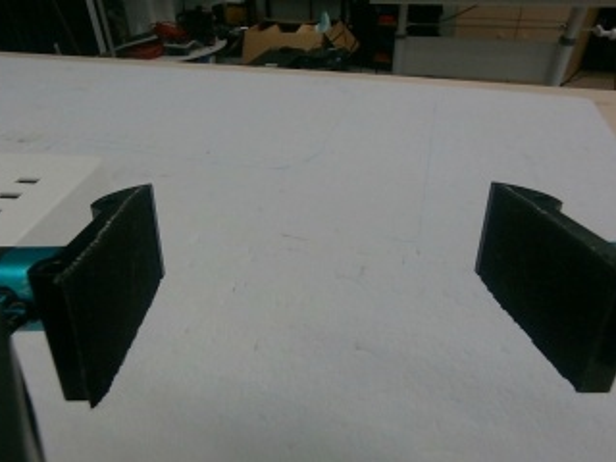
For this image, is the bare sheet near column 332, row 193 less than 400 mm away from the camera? yes
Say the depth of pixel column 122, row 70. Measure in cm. 46.8
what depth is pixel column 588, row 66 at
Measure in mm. 2063
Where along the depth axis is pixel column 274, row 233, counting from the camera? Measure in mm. 214
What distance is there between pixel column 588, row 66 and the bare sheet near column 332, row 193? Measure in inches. 93.6
